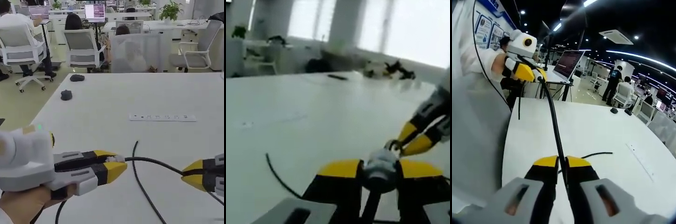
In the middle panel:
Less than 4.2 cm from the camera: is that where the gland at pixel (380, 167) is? No.
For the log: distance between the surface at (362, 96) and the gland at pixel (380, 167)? About 97.3 cm, straight-line.
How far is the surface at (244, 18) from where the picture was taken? It's 430.4 cm away.
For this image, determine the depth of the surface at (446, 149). It's roughly 55.4 cm from the lens.
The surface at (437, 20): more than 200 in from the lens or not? No.
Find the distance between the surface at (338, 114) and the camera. Around 77.2 cm.
